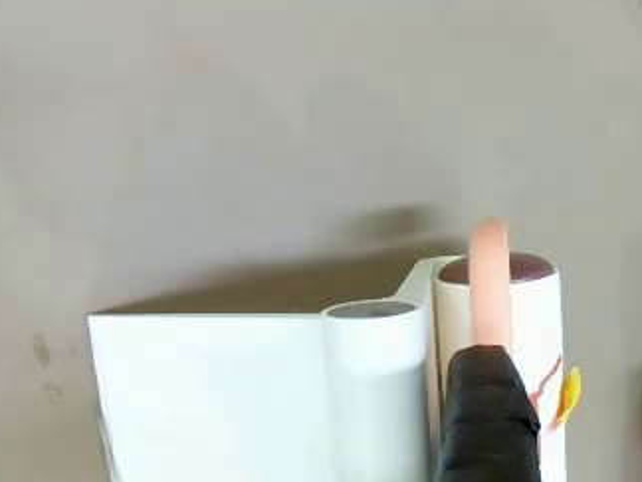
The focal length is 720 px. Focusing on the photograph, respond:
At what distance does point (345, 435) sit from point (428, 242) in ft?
0.389

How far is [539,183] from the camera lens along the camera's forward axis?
11.91 inches

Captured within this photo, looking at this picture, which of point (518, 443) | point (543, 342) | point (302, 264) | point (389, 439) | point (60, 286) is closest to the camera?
point (518, 443)

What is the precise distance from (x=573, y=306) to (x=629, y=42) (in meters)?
0.133

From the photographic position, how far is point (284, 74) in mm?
252

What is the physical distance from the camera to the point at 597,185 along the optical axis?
31.8 centimetres

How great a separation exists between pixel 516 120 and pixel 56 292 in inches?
7.63

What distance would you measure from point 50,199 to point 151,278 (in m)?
0.043

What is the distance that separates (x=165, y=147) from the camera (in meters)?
0.236

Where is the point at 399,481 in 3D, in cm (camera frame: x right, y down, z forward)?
(1.9, 6.1, 17.5)

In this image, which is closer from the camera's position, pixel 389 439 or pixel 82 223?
pixel 389 439

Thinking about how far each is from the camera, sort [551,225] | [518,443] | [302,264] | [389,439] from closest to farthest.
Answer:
[518,443], [389,439], [302,264], [551,225]

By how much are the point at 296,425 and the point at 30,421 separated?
0.303 feet

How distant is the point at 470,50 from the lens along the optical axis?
11.16 inches

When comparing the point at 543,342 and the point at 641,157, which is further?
the point at 641,157

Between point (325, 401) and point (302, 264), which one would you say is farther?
point (302, 264)

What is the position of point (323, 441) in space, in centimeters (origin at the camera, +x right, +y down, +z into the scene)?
(0.0, 5.5, 19.4)

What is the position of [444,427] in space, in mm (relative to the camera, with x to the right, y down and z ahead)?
(25, 39, 145)

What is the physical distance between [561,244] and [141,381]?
192mm

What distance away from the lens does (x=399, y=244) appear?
0.274 m

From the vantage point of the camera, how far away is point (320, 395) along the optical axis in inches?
7.64

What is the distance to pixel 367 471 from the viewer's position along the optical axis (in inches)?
6.94

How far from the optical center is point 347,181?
0.264 m
